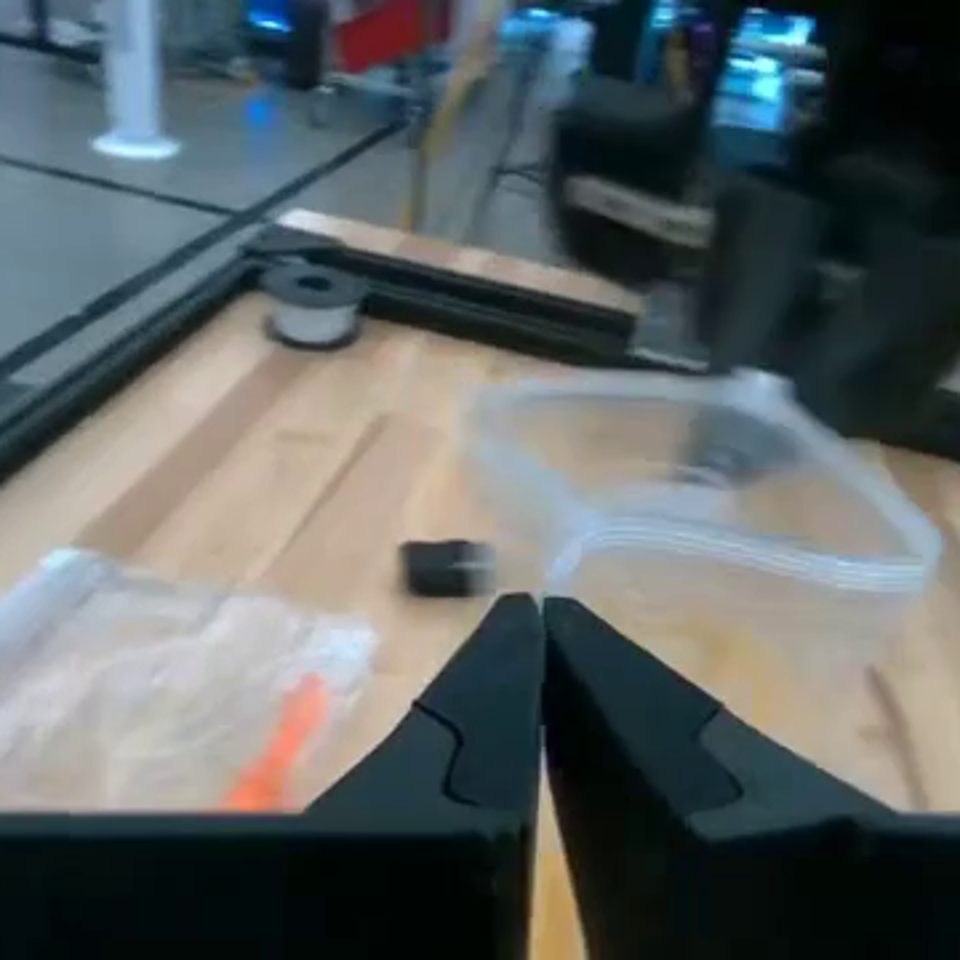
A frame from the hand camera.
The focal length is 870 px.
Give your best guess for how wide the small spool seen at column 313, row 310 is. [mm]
56mm or so.
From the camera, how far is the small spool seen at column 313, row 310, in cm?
I'd estimate 56.9cm.
